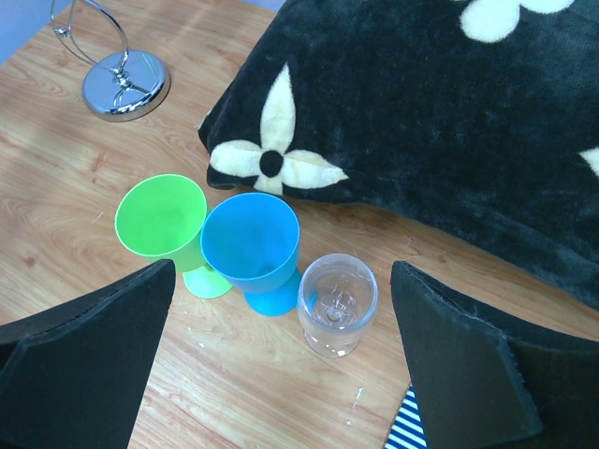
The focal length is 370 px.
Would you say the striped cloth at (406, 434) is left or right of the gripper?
right
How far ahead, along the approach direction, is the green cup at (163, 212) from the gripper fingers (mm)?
167 millimeters
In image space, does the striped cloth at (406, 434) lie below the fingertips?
yes
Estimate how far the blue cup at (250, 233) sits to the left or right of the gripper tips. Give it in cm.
3.9 centimeters left
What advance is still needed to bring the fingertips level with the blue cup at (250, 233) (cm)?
14.3 centimeters
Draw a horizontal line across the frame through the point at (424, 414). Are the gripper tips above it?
yes
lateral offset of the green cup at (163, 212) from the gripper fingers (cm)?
13.1 centimeters left
